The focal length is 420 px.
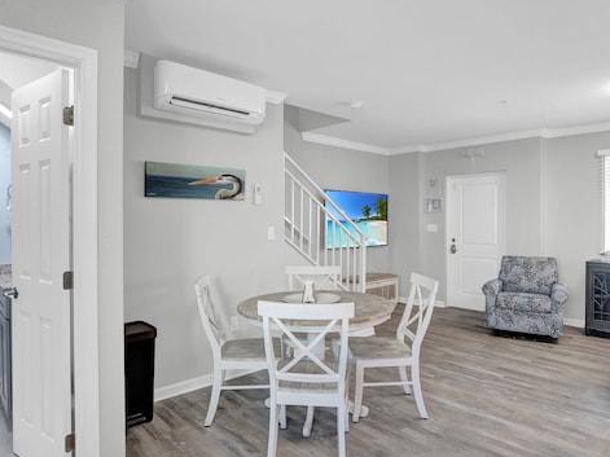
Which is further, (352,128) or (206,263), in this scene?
(352,128)

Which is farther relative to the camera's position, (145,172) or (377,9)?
(145,172)

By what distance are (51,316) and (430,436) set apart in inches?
89.2

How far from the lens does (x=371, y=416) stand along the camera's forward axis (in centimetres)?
287

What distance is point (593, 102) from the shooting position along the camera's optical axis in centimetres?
419

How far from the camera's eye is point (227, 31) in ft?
8.82

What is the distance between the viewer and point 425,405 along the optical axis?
304 centimetres

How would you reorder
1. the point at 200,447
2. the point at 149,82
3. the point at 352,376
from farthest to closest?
the point at 352,376 → the point at 149,82 → the point at 200,447

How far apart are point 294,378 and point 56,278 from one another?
131cm

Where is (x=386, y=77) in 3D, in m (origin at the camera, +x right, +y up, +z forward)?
(0.70, 1.29, 3.51)

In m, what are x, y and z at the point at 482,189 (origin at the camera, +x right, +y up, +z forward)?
(2.59, 0.57, 6.05)

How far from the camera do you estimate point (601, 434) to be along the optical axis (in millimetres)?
2627

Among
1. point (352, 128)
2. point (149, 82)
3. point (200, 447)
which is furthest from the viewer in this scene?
point (352, 128)

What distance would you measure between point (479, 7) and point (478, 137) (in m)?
3.84

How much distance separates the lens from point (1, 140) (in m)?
3.28

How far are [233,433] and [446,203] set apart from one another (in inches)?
188

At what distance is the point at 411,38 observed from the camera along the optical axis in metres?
2.76

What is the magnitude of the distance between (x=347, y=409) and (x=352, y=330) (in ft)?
2.12

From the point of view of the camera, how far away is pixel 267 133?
381 centimetres

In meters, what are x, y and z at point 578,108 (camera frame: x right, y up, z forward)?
(2.91, 1.28, 4.38)

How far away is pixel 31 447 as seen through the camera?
228 centimetres

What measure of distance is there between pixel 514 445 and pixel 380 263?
14.0 feet
